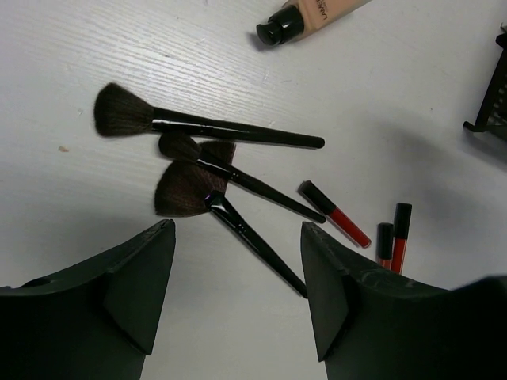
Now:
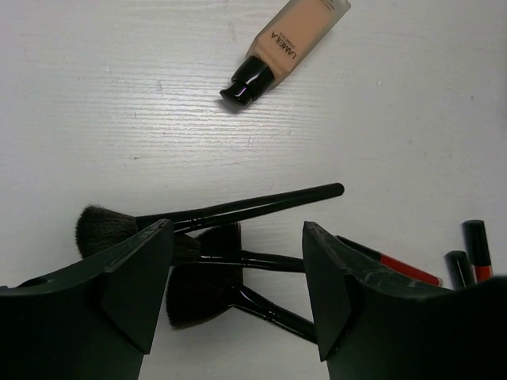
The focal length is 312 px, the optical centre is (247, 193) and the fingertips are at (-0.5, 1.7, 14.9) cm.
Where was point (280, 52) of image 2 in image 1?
[316, 10]
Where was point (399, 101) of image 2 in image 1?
[382, 92]
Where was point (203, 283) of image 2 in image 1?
[193, 182]
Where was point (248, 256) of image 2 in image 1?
[235, 172]
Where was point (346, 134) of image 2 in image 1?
[338, 102]
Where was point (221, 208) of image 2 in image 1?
[227, 124]
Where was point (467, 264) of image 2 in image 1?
[392, 235]
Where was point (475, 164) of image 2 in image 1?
[419, 160]
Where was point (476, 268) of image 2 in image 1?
[396, 239]
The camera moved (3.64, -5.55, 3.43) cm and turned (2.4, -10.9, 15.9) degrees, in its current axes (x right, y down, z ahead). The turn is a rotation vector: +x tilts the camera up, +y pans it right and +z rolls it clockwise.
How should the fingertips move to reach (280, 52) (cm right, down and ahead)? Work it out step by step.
Match in image 1: (316, 10)
Lens distortion: small
Without the rotation = (316, 10) rotated by (-2.4, 10.9, -15.9) degrees = (325, -1)
Shift in y = -1 - 52 = -53 px
Pixels from centre = -1 - 193 = -194 px
Depth = (focal length * move down - pixels from centre * move ahead) / shift = (312 * (-5.55) - (-194) * 3.43) / (-53) = (-1731.6 - (-665.42)) / (-53) = -1066.18 / (-53) = 20.1 cm
Right of the camera = (x - centre x) * depth / focal length = (280 - 247) * 20.1 / 312 = 2.1 cm
Down from the camera = (y - centre y) * depth / focal length = (52 - 193) * 20.1 / 312 = -9.1 cm
From the fingertips = (right, down, depth) - fingertips = (2.1, -9.1, 20.1) - (-0.5, 1.7, 14.9) = (2.6, -10.8, 5.2) cm
Is that point where the fingertips would close? no
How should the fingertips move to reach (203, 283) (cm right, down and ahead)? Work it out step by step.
Match in image 1: (193, 182)
Lens distortion: small
Without the rotation = (193, 182) rotated by (-2.4, 10.9, -15.9) degrees = (253, 202)
Shift in y = 202 - 283 = -81 px
Pixels from centre = 202 - 193 = 9 px
Depth = (focal length * move down - pixels from centre * move ahead) / shift = (312 * (-5.55) - 9 * 3.43) / (-81) = (-1731.6 - 30.87) / (-81) = -1762.47 / (-81) = 21.8 cm
Right of the camera = (x - centre x) * depth / focal length = (203 - 247) * 21.8 / 312 = -3.1 cm
Down from the camera = (y - centre y) * depth / focal length = (283 - 193) * 21.8 / 312 = 6.3 cm
From the fingertips = (right, down, depth) - fingertips = (-3.1, 6.3, 21.8) - (-0.5, 1.7, 14.9) = (-2.6, 4.6, 6.9) cm
Is that point where the fingertips would close? no
